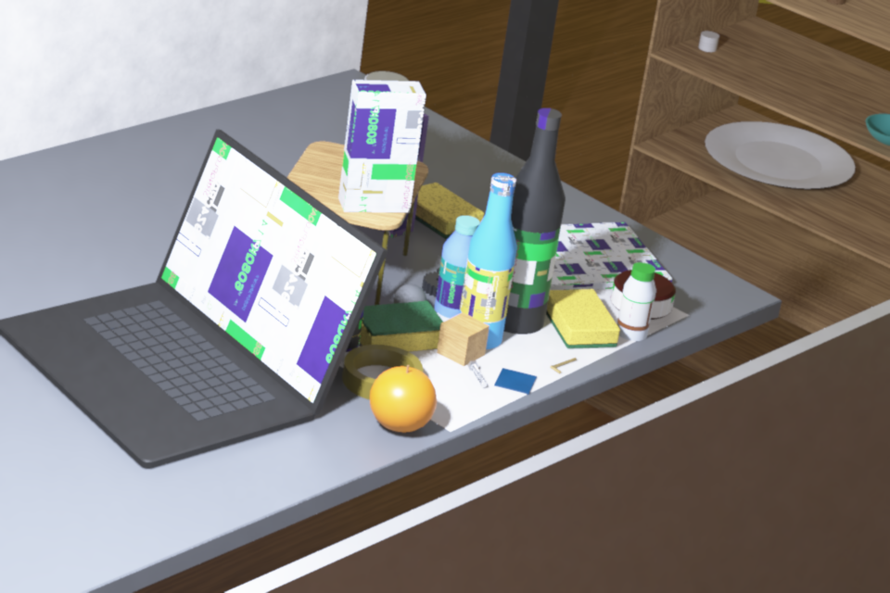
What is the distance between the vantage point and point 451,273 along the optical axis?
299.1cm

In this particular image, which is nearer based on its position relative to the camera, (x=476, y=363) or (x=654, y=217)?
(x=476, y=363)

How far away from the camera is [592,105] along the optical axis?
5.51 metres

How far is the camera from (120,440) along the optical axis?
2.65 m

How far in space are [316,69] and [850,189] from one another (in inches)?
38.86

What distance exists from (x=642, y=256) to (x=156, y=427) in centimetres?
84.9

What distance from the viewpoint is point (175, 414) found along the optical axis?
8.886ft

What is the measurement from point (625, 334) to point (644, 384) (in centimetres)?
134.8

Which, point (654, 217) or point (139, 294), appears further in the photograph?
point (654, 217)

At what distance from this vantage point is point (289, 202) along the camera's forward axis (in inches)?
110.96

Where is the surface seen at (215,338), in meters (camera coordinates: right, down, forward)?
(-0.287, 0.053, 2.874)

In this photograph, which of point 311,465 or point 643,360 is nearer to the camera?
point 311,465

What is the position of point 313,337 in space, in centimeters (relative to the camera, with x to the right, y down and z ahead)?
(-15.8, 5.0, 276.4)

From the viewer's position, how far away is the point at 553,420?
421.8 cm

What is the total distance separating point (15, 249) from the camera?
119.42 inches

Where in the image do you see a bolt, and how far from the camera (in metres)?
(476,372), 2.890 metres

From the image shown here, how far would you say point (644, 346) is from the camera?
119.00 inches

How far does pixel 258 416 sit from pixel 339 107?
946 millimetres
